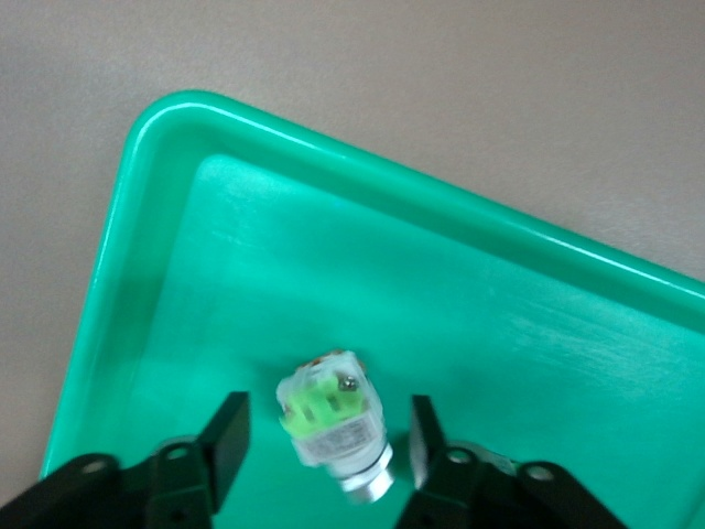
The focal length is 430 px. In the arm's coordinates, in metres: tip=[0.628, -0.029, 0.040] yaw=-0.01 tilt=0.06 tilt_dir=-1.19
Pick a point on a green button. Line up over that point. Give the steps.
Green button: pixel (335, 421)
Where the gripper would land: (330, 414)
Offset right in the picture ≈ 0.002 m
Offset up in the picture ≈ -0.004 m
Picture right, in the arm's axes = (cos(yaw), sin(yaw)) = (cos(-0.01), sin(-0.01)) = (1.000, -0.010)
Picture up, in the arm's axes = (-sin(yaw), cos(yaw)) = (0.010, 1.000)
Move = offset right × picture right + offset up × picture up = 0.002 × (1.000, -0.010) + (-0.004) × (0.010, 1.000) = (0.002, -0.004) m
Target = tip + move = (0.628, -0.029) + (0.002, -0.004) = (0.630, -0.033) m
Distance to move = √(0.002² + (-0.004)²) = 0.004 m
Lined up already (within 0.02 m)? 0.004 < 0.02, so yes
